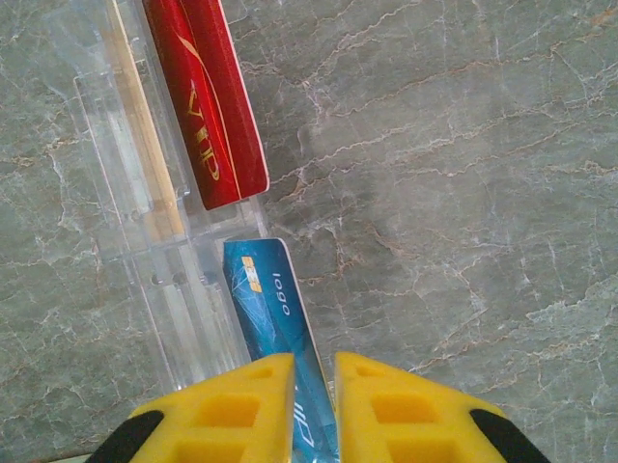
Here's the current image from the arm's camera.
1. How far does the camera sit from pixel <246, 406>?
Close to 7.1 cm.
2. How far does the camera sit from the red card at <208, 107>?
Close to 10.3 cm.
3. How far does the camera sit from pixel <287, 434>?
Close to 7.8 cm.
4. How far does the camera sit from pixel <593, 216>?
Close to 18.6 cm.
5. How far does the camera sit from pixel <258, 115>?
Close to 19.4 cm.
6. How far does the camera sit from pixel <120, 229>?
Close to 20.7 cm.
